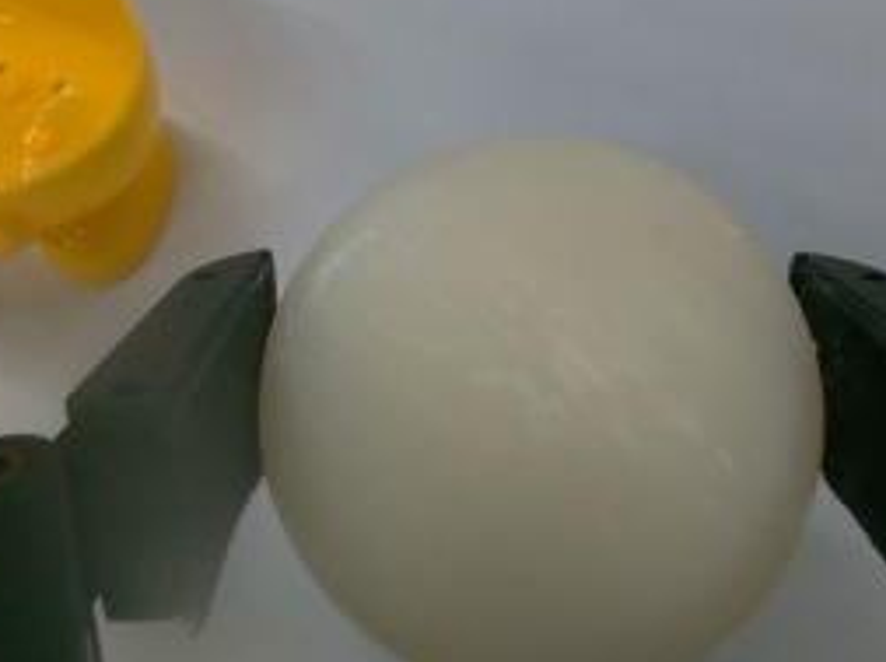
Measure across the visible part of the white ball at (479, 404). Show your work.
Real size ≈ 6.0 cm
Opposite edges: (264, 404), (821, 404)
Size in the image = 821 − 264 = 557 px
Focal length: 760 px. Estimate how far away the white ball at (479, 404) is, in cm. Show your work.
Distance = focal length × real size ÷ size in the image = 760 × 6.0 ÷ 557 = 8.2 cm
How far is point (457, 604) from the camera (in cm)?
7.4
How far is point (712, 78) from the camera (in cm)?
19.7
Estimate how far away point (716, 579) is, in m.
0.07
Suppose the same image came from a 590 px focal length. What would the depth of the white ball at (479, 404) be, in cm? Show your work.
Distance = focal length × real size ÷ size in the image = 590 × 6.0 ÷ 557 = 6.4 cm
